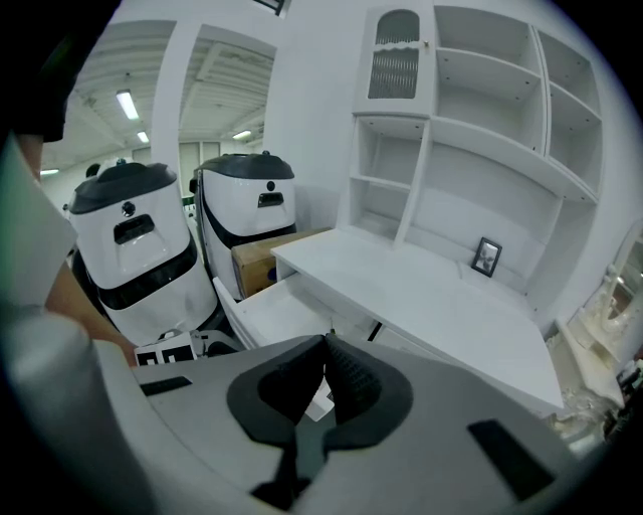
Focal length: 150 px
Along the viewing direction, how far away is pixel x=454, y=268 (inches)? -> 21.7 in
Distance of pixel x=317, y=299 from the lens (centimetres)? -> 59.4 cm
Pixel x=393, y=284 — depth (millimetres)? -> 404 mm
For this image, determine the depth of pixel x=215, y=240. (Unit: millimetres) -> 752 mm
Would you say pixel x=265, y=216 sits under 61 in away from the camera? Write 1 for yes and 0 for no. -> 1
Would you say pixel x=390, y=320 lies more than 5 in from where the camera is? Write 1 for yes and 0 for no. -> 1
